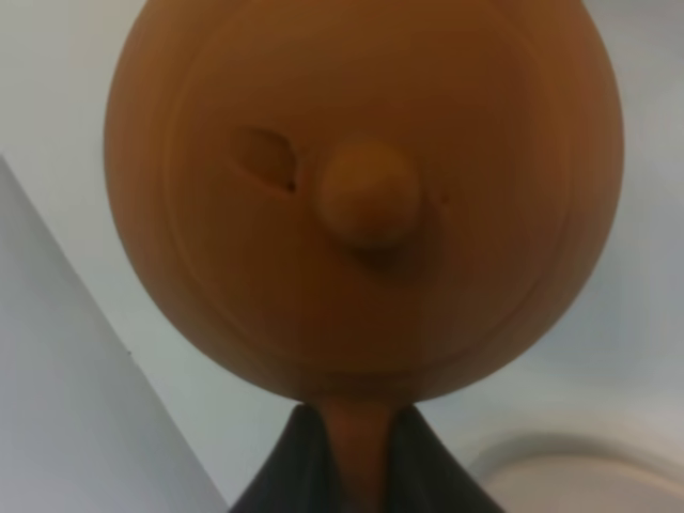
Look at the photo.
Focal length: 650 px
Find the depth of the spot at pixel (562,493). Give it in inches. 9.6 in
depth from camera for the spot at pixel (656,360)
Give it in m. 0.211 m
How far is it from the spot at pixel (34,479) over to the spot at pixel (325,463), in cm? 24.6 cm
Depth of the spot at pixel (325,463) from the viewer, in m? 0.098 m
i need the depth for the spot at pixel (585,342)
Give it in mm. 219 mm
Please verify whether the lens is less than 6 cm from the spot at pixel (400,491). No
